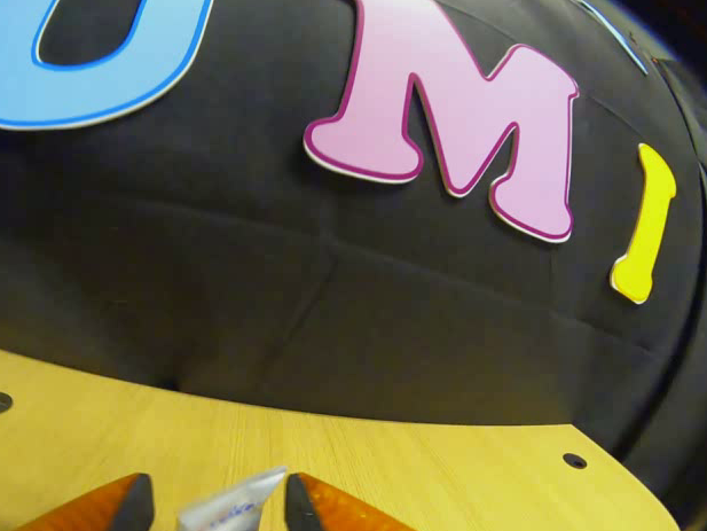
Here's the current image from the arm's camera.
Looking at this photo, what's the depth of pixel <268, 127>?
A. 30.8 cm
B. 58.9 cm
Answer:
A. 30.8 cm
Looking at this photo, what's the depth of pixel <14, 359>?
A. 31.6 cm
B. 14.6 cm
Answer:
A. 31.6 cm
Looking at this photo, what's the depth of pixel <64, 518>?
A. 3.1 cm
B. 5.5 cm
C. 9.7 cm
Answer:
B. 5.5 cm
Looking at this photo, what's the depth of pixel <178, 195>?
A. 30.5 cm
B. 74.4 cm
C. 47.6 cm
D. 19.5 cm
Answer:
A. 30.5 cm
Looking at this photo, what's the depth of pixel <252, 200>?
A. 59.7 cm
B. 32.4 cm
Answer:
B. 32.4 cm
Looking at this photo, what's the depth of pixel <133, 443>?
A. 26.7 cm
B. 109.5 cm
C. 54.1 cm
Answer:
A. 26.7 cm
